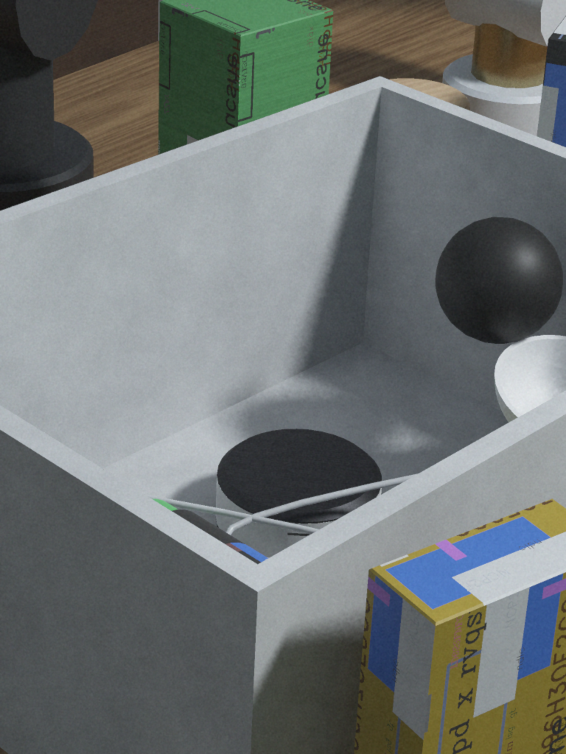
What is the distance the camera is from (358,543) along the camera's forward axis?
2.291 ft

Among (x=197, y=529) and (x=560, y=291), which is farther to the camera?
(x=560, y=291)

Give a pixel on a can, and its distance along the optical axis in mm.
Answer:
(290,479), 964 mm

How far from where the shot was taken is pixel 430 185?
1.077m

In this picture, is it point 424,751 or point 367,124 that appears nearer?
point 424,751

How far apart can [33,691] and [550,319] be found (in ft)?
1.281

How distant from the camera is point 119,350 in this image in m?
1.002

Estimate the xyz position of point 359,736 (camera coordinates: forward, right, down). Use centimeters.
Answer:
(70.8, 2.9, 13.4)

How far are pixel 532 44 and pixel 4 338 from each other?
63.9cm

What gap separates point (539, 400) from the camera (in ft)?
3.277

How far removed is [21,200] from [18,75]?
3.26 inches

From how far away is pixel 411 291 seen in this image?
3.665ft

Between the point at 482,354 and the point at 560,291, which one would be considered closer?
the point at 560,291

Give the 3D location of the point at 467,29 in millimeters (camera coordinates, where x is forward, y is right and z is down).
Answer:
(1660, 162, -304)

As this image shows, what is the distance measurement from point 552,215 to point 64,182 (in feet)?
1.292

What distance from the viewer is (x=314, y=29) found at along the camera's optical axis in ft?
3.598

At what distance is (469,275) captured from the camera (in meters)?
0.967

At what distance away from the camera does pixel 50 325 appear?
3.138 ft
